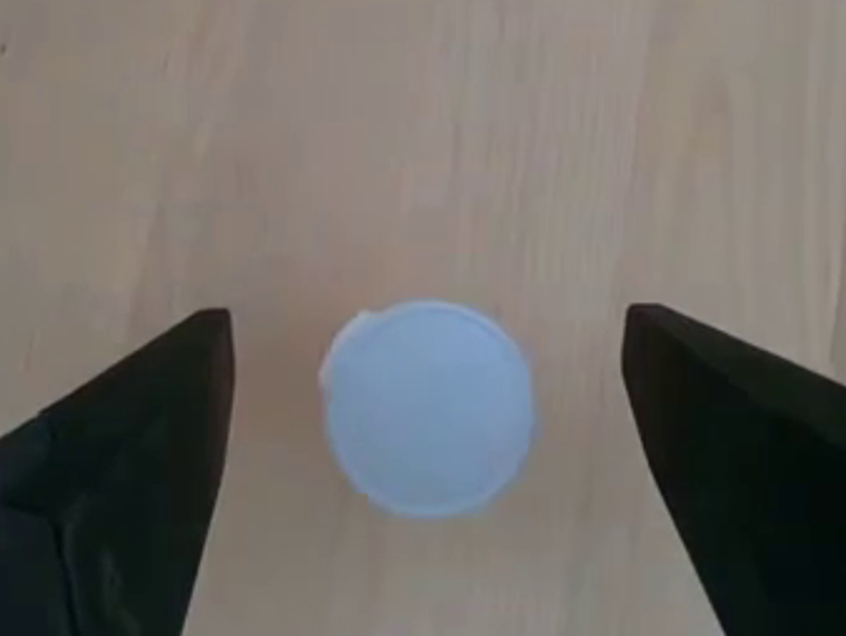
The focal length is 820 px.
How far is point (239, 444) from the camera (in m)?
0.158
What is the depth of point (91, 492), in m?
0.061
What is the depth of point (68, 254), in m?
0.162
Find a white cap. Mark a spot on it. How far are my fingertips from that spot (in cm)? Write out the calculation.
Where the fingertips would meet: at (450, 352), depth ≈ 10.9 cm
White cap: at (426, 406), depth ≈ 10.1 cm
Ahead = object depth - fingertip depth = 10.1 - 10.9 = -0.8 cm
Right of the fingertips ≈ -0.4 cm
Down from the fingertips ≈ 0.6 cm
Total distance = √(ahead² + right² + down²) = √((-0.8)² + (-0.4)² + 0.6²) = 1.1 cm
